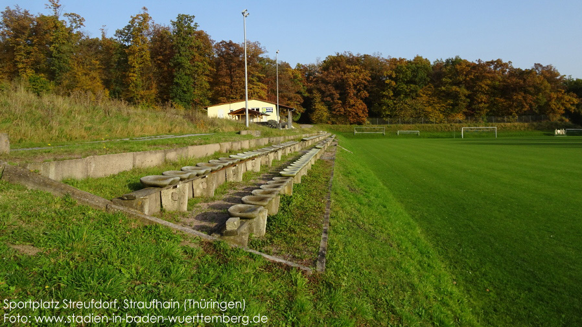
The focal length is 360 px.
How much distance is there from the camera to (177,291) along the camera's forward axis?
2660 mm

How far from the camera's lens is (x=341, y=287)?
3.35 meters

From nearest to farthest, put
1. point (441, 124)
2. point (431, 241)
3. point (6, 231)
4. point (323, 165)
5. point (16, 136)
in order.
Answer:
point (6, 231) < point (431, 241) < point (16, 136) < point (323, 165) < point (441, 124)

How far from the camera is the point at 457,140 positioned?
1676 inches

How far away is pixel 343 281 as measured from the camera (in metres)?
3.46

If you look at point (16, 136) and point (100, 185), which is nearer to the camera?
point (100, 185)

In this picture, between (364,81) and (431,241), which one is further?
(364,81)

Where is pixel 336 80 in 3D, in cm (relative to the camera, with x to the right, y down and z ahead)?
(756, -1393, 6072)

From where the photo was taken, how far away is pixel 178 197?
4840mm

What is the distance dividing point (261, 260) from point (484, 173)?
40.8 feet

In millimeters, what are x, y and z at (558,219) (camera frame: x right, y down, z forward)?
(5367, 1116, 7242)

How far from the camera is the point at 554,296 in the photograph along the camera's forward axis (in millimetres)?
4262

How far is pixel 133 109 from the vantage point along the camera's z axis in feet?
47.9

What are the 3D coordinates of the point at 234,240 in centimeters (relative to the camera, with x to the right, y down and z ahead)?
(-57, 78, 365)

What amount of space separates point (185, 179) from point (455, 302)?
12.7 ft

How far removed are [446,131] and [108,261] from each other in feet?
187

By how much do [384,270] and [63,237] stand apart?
330 cm

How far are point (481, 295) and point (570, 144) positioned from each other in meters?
32.7

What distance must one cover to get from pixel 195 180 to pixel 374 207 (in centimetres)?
388

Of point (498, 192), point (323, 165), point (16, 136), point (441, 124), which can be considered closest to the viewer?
point (16, 136)

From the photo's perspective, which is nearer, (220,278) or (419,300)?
(220,278)

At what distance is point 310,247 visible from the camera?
4.07 metres

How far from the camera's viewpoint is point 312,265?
359 centimetres
